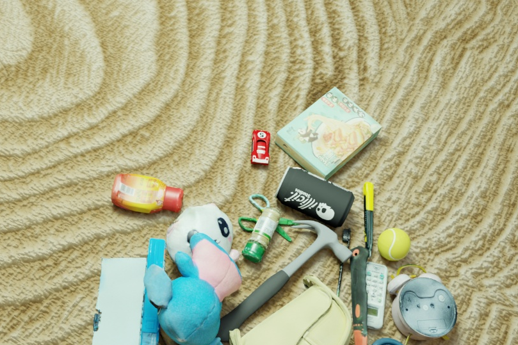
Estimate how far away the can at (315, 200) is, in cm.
117.7
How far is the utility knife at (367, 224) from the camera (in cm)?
120.4
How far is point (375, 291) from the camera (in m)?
1.13
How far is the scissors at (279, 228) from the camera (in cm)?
118.2
